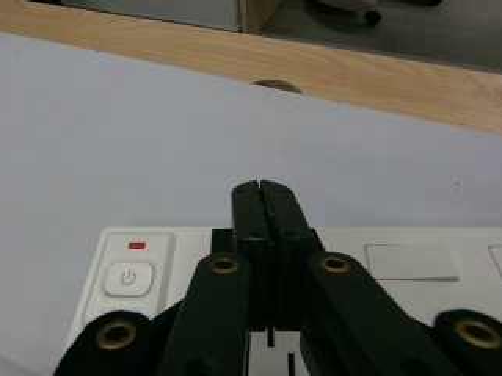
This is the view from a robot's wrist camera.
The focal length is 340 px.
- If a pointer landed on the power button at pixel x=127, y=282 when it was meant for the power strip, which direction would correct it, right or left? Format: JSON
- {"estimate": "right"}
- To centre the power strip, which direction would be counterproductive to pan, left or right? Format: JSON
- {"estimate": "left"}
